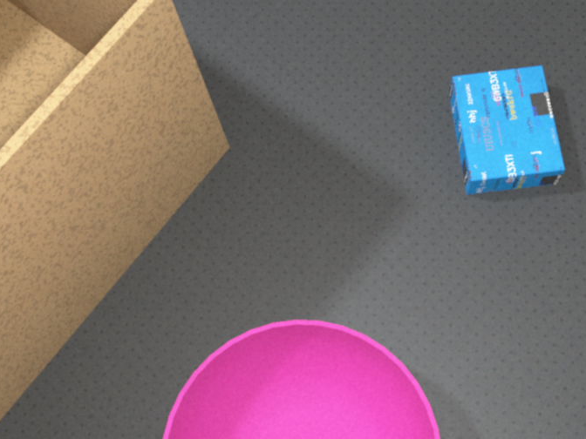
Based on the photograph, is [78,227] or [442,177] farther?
[442,177]

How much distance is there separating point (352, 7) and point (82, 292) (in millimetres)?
317

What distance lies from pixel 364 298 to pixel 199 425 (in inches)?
5.87

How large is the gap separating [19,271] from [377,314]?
251 mm

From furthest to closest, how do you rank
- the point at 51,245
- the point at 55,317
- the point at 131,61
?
the point at 55,317, the point at 51,245, the point at 131,61

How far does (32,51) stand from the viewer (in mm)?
704

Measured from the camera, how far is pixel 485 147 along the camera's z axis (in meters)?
0.61

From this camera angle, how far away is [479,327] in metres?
0.60

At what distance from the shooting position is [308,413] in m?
0.59

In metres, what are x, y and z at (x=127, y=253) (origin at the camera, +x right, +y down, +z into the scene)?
(-0.122, 0.025, 0.624)

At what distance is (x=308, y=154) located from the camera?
0.66 meters

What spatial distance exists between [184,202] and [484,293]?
0.779 feet

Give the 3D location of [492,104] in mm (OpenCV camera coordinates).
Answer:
(149, -86, 625)

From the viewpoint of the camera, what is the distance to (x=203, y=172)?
0.65 metres

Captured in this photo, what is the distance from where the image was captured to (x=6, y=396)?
59.7 centimetres

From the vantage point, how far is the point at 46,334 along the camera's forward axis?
1.937ft

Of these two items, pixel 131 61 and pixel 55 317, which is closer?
pixel 131 61
